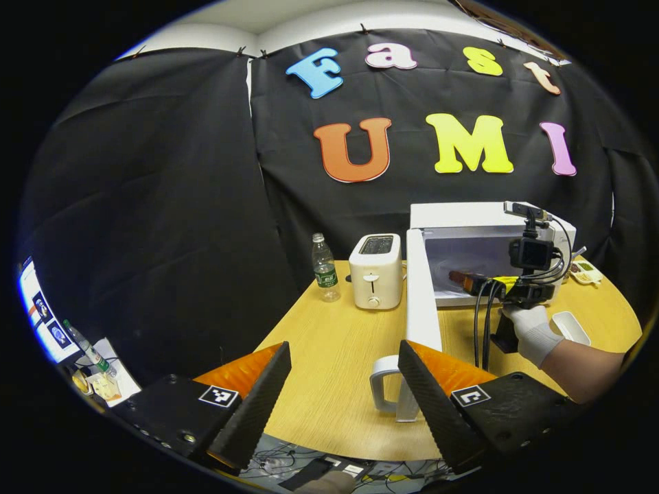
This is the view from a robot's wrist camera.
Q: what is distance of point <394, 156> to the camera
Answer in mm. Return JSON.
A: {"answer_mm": 755}
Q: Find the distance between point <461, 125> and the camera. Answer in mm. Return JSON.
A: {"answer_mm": 625}
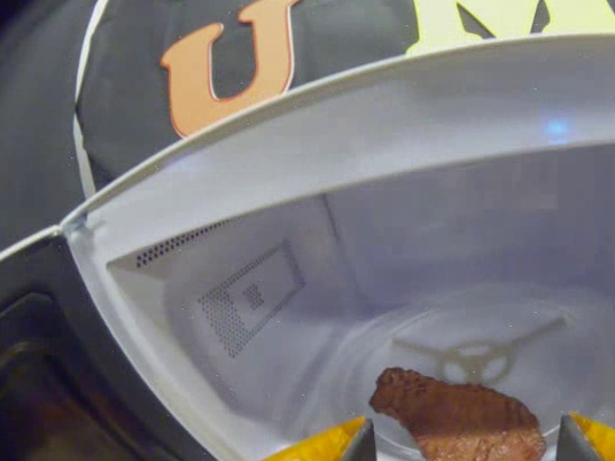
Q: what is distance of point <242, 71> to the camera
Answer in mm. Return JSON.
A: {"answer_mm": 595}
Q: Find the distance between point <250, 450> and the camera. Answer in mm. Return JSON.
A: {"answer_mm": 172}
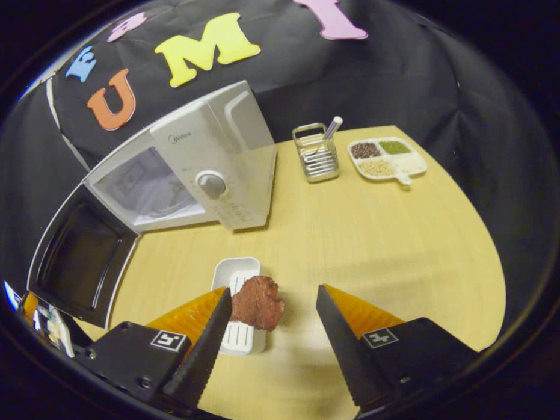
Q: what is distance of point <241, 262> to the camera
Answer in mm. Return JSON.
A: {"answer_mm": 249}
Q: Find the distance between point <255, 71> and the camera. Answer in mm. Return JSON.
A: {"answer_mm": 478}
